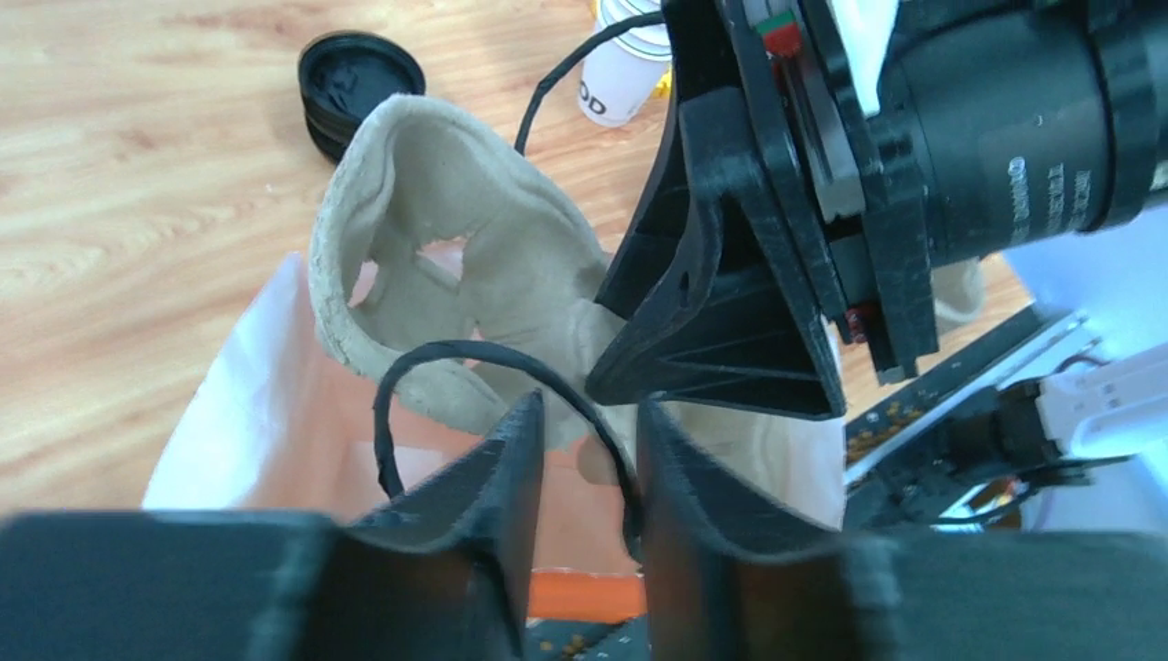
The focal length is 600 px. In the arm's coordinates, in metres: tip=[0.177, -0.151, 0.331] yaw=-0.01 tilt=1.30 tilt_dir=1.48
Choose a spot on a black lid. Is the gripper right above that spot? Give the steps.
Black lid: pixel (358, 69)
Where the gripper would land: (464, 524)
Gap right in the image ≈ -0.122 m
Gap up in the image ≈ 0.335 m
Image right, in the arm's axes = (cos(yaw), sin(yaw)) = (cos(-0.01), sin(-0.01)) = (1.000, -0.010)
Image up, in the arm's axes = (-sin(yaw), cos(yaw)) = (0.010, 1.000)
Move = gap right × image right + gap up × image up = -0.122 × (1.000, -0.010) + 0.335 × (0.010, 1.000) = (-0.119, 0.336) m
Goal = tip + move = (0.177, -0.151) + (-0.119, 0.336) = (0.058, 0.185) m
Length of the move = √((-0.119)² + 0.336²) = 0.356 m
Lined up (within 0.02 m)? 0.356 ≥ 0.02, so no
